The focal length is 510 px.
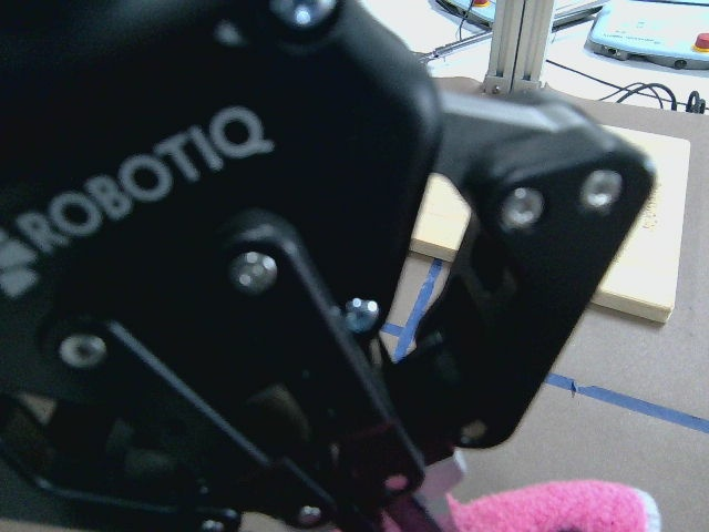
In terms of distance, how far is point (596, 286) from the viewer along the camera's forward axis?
84mm

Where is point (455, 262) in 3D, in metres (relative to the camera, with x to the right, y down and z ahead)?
(0.019, 0.000, 0.100)

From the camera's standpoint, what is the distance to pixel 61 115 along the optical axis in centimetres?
6.5

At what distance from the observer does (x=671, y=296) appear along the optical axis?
39.4 centimetres

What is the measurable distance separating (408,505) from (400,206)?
0.255ft

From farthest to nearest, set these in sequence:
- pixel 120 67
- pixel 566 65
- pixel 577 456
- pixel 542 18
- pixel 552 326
pixel 566 65 → pixel 542 18 → pixel 577 456 → pixel 552 326 → pixel 120 67

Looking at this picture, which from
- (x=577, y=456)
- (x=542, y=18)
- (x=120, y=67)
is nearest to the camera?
(x=120, y=67)

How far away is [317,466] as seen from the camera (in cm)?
10.2

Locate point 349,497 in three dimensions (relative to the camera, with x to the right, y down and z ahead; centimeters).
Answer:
(-0.1, 5.0, 11.1)

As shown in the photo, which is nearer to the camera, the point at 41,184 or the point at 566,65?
the point at 41,184

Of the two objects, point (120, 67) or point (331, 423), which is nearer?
point (120, 67)

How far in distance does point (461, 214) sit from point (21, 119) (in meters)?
0.43

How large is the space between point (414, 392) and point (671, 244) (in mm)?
417

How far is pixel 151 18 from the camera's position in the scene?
6.1 cm

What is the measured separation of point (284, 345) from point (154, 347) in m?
0.02

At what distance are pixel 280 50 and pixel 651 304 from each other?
40.7 centimetres

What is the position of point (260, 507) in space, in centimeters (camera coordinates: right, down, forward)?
(-2.0, 5.1, 10.7)

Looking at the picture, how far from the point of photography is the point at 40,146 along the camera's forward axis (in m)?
0.07

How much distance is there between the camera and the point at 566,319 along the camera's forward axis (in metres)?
0.09

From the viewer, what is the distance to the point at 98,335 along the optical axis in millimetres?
78

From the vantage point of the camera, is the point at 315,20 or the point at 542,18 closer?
the point at 315,20

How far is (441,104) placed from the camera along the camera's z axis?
2.89 inches

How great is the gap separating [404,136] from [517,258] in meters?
0.03
